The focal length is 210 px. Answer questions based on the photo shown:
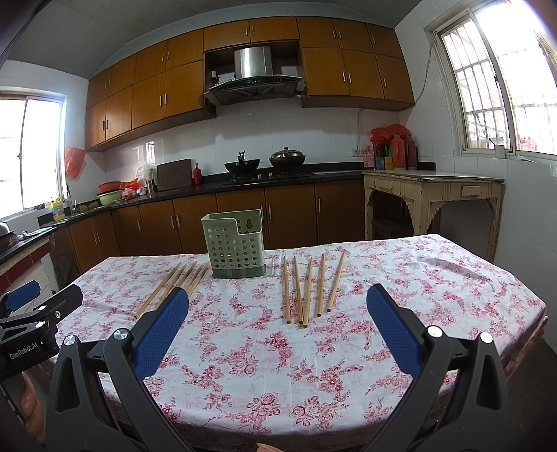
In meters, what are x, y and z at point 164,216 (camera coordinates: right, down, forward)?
(-0.955, -0.082, 1.620)

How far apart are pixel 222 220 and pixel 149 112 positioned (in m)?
1.905

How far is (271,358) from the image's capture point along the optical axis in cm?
24.8

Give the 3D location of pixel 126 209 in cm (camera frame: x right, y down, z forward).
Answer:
(-137.5, -14.6, 159.7)

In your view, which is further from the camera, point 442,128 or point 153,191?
point 153,191

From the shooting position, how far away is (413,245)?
1.801 feet

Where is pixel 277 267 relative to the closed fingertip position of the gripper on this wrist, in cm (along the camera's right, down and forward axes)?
(-0.2, 6.5, 38.5)

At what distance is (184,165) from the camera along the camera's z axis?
2.019 meters

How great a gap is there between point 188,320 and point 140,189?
2.256m

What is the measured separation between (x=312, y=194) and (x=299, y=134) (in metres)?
0.793

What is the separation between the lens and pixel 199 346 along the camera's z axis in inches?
10.49

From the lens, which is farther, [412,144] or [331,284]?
[412,144]

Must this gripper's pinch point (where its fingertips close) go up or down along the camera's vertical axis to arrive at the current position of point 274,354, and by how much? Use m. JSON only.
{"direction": "down", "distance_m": 0.138}

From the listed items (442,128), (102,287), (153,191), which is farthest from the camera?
(153,191)

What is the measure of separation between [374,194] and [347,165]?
72.9cm

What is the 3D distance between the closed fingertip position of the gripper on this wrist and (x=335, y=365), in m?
0.184

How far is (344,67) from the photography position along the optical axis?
4.874ft

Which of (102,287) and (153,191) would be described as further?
(153,191)

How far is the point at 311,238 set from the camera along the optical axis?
169.8 cm

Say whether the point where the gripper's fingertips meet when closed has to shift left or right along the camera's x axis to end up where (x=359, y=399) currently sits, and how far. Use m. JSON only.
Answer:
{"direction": "right", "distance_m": 0.089}

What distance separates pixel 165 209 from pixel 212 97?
1071mm

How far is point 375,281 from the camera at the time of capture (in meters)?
0.401

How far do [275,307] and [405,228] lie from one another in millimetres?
1180

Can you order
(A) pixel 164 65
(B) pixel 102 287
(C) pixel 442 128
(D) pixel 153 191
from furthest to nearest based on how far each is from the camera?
1. (D) pixel 153 191
2. (A) pixel 164 65
3. (C) pixel 442 128
4. (B) pixel 102 287

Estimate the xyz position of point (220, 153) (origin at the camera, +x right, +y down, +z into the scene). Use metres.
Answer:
(-0.587, -0.735, 2.043)

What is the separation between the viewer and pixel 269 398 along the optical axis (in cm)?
18.6

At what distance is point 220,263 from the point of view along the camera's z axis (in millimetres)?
471
